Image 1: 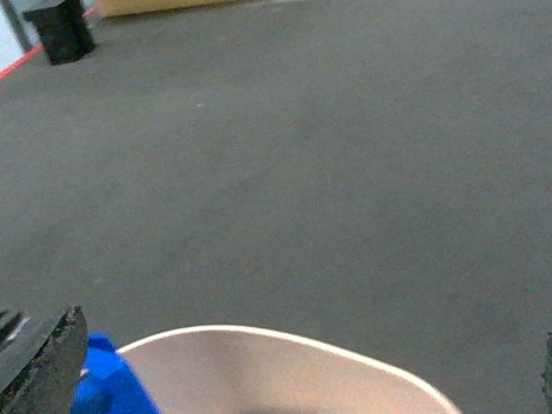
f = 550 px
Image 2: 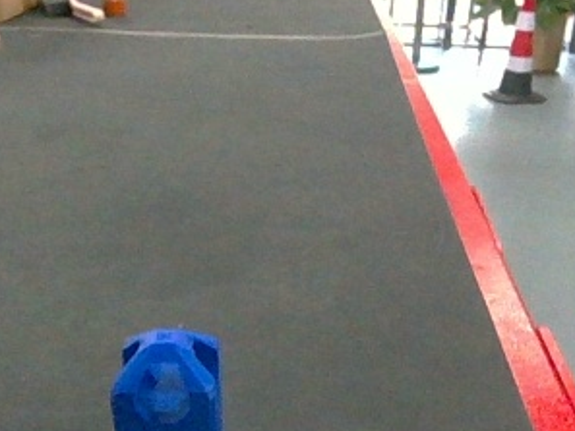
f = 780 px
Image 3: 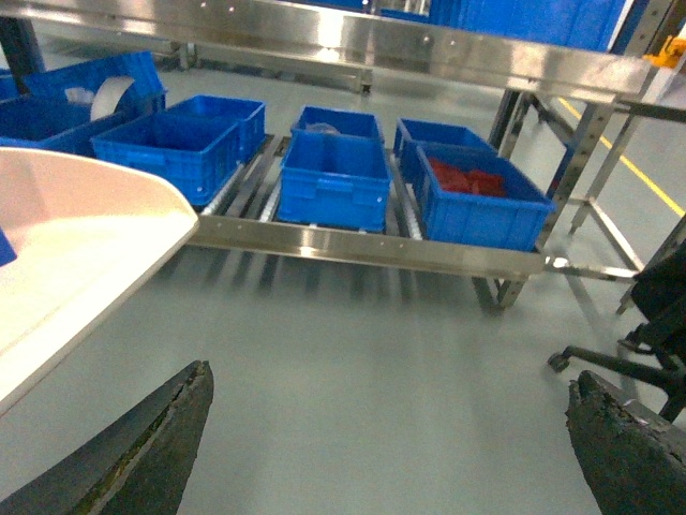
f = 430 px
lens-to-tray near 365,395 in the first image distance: 25.3 cm
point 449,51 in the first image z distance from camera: 92.2 cm
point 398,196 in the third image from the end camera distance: 64.8 cm
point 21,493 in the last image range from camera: 6.2 cm
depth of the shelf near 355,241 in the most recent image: 124.7 cm
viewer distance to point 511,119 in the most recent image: 191.1 cm
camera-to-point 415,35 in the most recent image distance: 89.2 cm
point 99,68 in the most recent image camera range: 158.1 cm
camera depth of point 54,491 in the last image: 6.2 cm
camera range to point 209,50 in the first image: 115.4 cm
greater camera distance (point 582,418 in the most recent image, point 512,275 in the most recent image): point 512,275 in the most recent image
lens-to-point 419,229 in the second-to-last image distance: 69.5 cm
